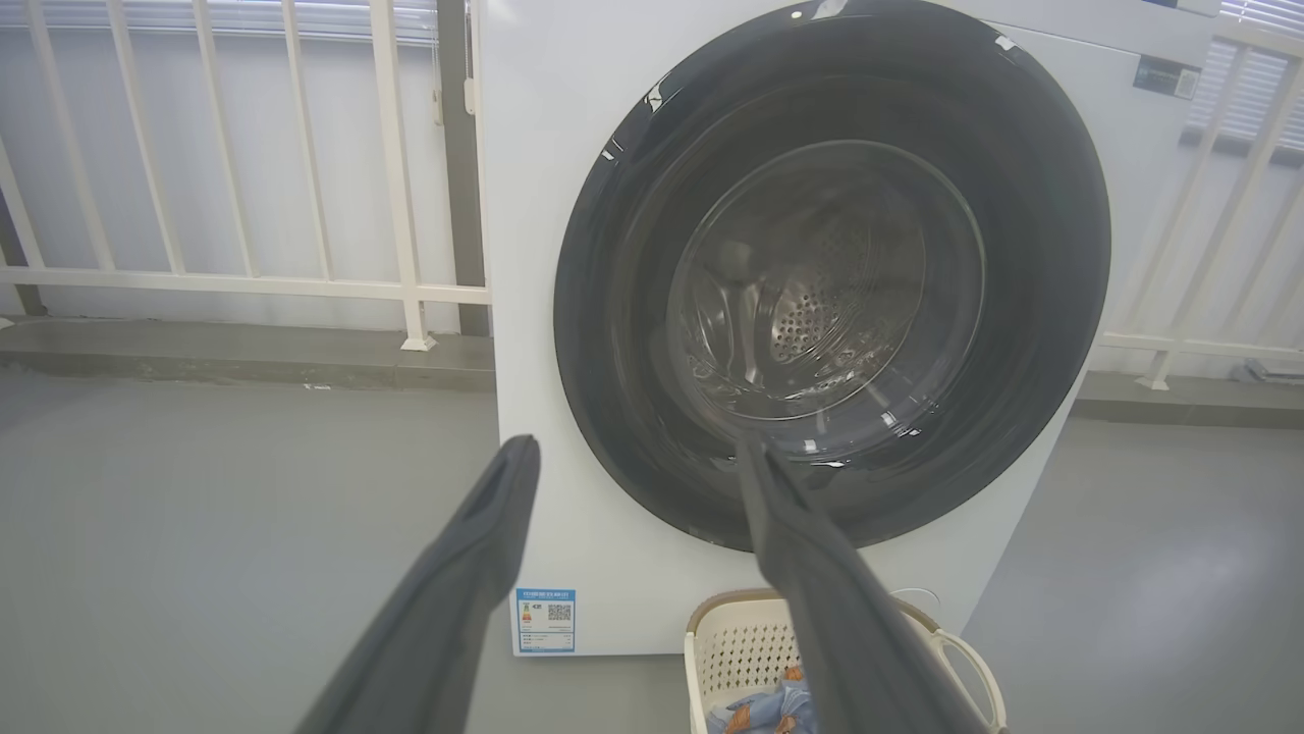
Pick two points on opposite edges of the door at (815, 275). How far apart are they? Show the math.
Physical size ≈ 47.4 cm
Edges: (556, 275), (1107, 275)
Size in the image = 1107 - 556 = 551 px
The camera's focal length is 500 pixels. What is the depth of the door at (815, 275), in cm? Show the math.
Distance = focal length * physical size / size in the image = 500 * 47.4 / 551 = 43.0 cm
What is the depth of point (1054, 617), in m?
0.77
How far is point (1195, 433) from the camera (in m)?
1.41
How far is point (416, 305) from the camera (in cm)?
135.0
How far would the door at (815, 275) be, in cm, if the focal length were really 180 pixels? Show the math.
Distance = focal length * physical size / size in the image = 180 * 47.4 / 551 = 15.5 cm
